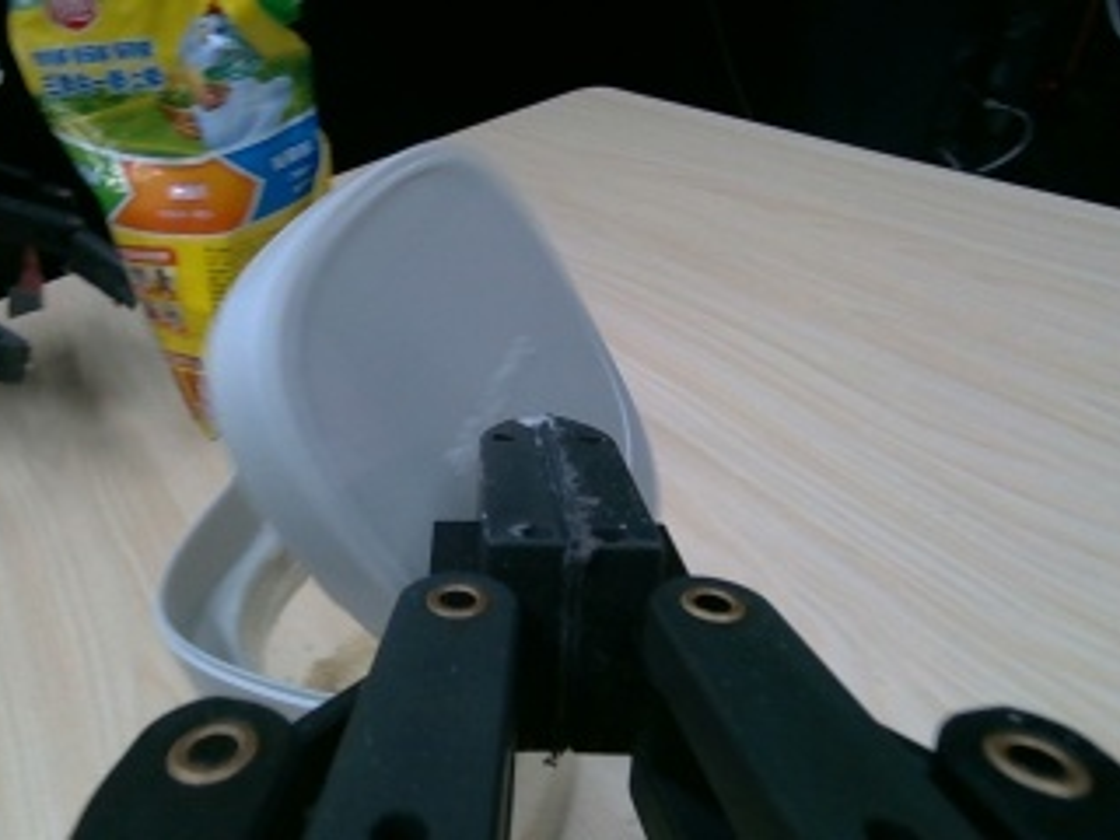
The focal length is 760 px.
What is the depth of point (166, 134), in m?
0.27
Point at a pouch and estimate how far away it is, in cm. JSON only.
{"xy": [187, 138], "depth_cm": 26.9}
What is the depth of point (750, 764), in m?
0.05
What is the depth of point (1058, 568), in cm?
24.6
